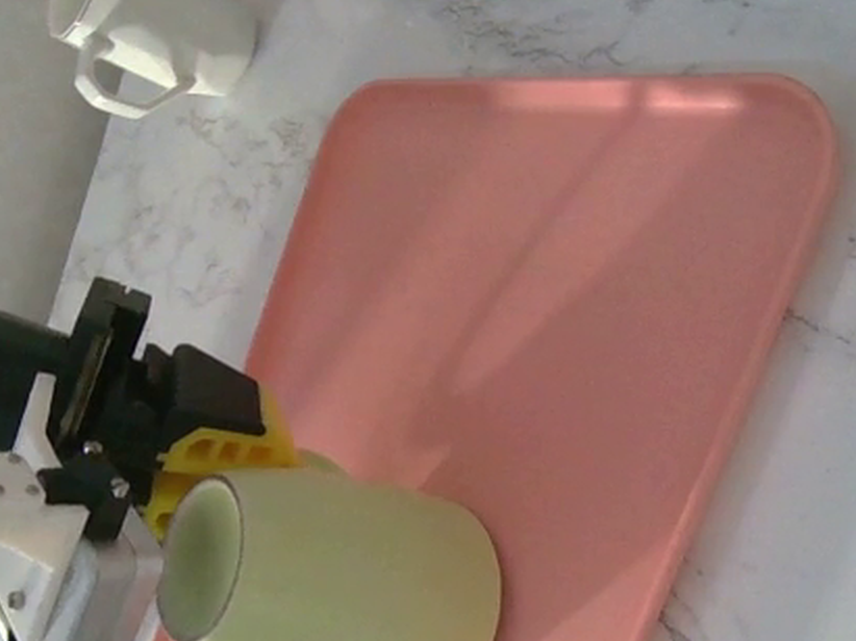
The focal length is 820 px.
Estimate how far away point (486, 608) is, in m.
0.30
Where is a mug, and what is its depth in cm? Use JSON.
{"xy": [142, 9], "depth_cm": 47.5}
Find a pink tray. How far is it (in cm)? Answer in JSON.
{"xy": [536, 279], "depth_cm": 32.4}
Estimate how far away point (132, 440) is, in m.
0.28
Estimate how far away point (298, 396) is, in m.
0.43
